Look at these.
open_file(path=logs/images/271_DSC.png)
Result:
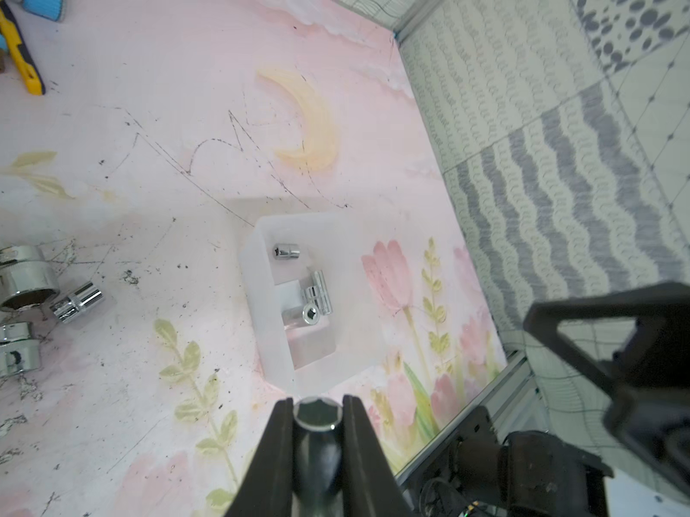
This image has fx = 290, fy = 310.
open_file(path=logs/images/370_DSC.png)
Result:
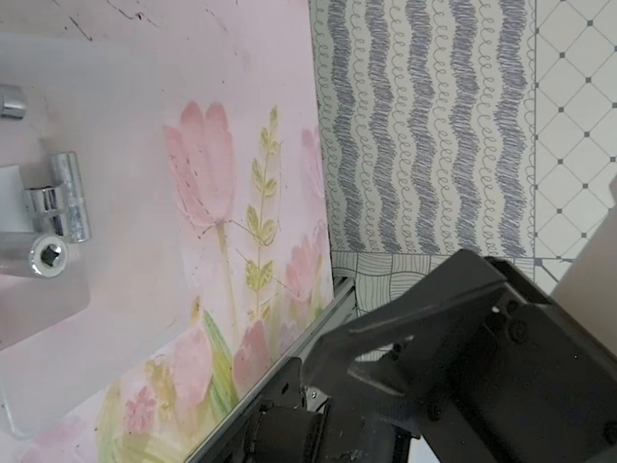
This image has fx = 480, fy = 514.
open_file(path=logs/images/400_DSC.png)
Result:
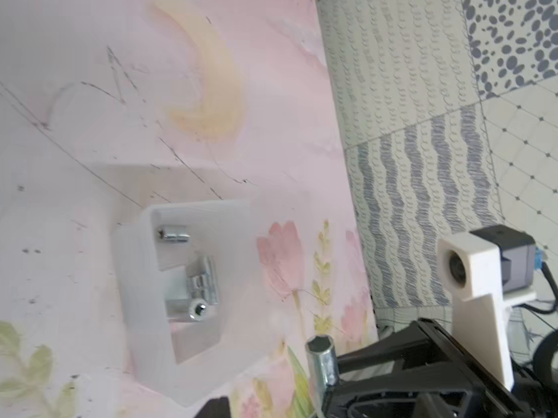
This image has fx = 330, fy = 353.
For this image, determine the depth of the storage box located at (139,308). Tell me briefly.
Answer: Roughly 28.4 centimetres.
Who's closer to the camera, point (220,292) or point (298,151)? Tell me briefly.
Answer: Point (220,292) sits closer.
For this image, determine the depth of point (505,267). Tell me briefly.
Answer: Maybe 17.3 centimetres.
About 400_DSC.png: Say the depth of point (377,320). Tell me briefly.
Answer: It's roughly 75.4 centimetres from the lens.
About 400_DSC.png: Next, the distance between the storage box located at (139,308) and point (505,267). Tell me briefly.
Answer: Roughly 26.7 centimetres.
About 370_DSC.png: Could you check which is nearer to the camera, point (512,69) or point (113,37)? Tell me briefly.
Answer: The nearer one is point (113,37).
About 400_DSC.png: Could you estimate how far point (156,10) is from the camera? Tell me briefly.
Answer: The depth is 39.8 centimetres.
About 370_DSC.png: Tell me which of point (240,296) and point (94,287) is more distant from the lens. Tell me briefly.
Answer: Point (240,296) is further away.
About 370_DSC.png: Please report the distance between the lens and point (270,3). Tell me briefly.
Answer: It's 50.4 centimetres away.
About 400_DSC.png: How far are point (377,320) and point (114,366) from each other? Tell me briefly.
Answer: The distance is about 60.2 centimetres.
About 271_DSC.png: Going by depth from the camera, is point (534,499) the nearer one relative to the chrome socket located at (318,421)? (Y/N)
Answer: N
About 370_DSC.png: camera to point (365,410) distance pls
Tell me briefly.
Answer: I'd say 16.1 centimetres.
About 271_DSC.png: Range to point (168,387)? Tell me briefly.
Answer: It's roughly 22.6 centimetres from the lens.
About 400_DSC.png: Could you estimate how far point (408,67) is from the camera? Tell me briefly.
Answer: Looks like 67.0 centimetres.
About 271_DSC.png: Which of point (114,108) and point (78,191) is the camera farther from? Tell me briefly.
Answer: Point (114,108) is more distant.
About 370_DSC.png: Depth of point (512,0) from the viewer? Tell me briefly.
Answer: 56.5 centimetres, roughly.
